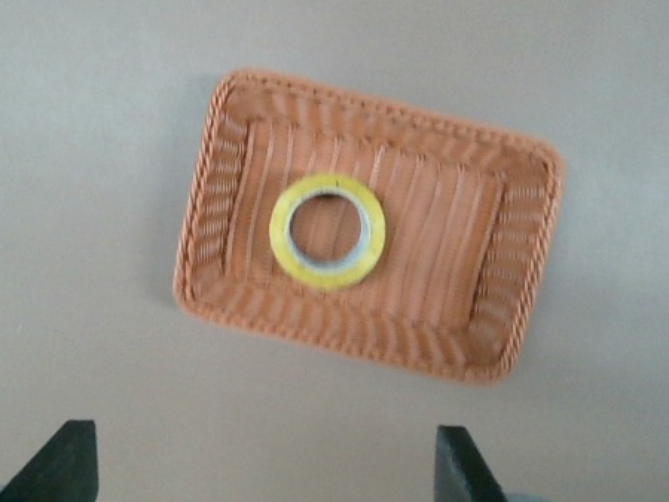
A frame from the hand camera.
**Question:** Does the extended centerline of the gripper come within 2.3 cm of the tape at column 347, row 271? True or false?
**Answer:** False.

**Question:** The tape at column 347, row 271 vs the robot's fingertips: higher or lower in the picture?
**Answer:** Higher.

